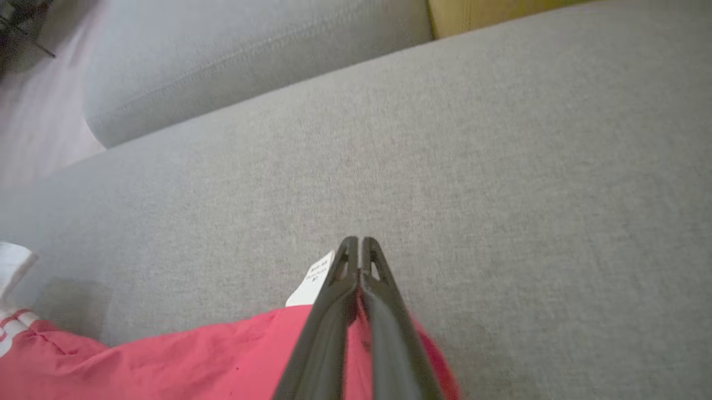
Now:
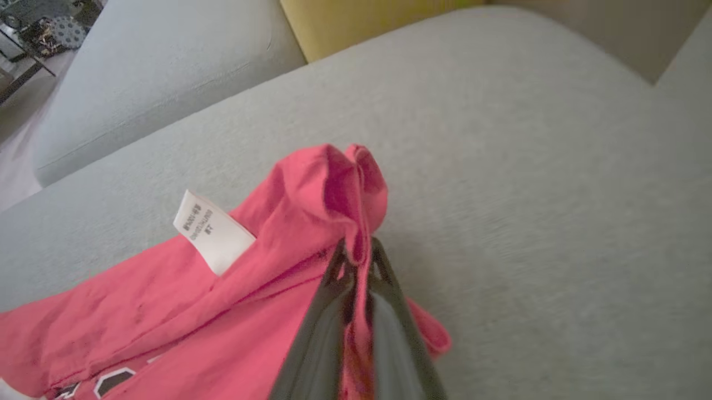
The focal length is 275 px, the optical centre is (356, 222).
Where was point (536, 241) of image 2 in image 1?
out of view
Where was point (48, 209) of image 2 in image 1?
[102, 211]
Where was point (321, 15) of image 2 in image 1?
out of view
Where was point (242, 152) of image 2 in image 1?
[375, 217]
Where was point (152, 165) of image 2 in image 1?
[234, 190]
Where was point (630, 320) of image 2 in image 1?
out of view
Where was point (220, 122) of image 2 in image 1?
[333, 138]
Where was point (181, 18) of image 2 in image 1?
out of view
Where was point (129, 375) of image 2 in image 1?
out of view
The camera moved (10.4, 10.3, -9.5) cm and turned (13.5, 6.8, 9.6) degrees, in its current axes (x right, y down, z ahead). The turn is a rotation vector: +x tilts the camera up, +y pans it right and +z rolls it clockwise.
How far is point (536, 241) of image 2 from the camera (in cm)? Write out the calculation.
Match in image 1: out of view, so can't triangulate
Depth ≈ 16.7 cm
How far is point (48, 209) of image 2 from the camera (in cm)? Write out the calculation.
Match in image 1: (102, 211)
Lens distortion: too large to triangulate
Depth ≈ 31.0 cm
